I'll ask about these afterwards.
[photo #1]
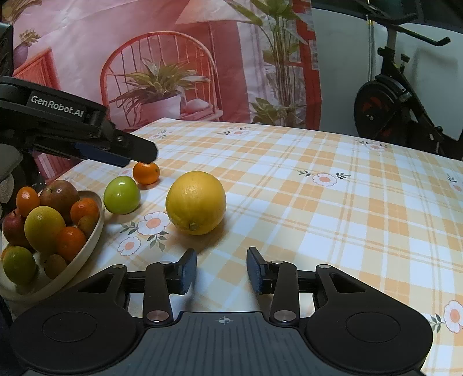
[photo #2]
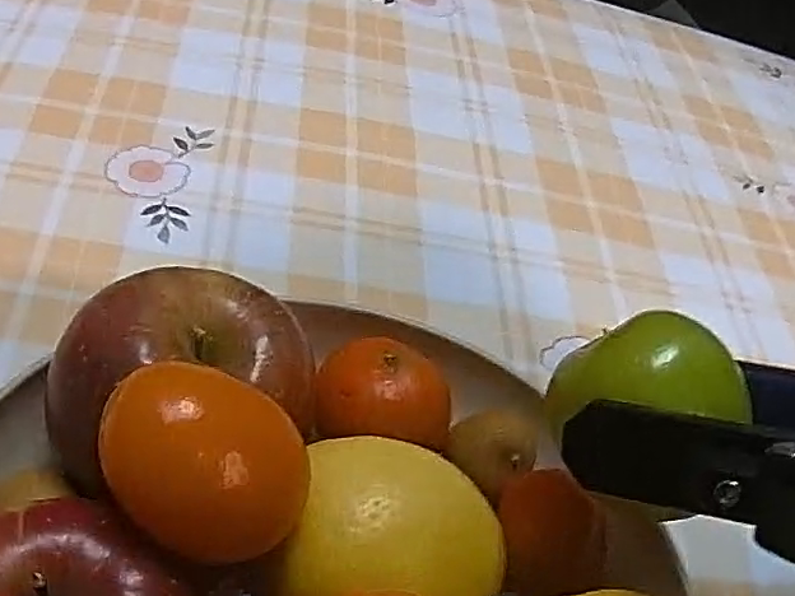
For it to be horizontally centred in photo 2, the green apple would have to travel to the left.
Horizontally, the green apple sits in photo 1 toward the left.
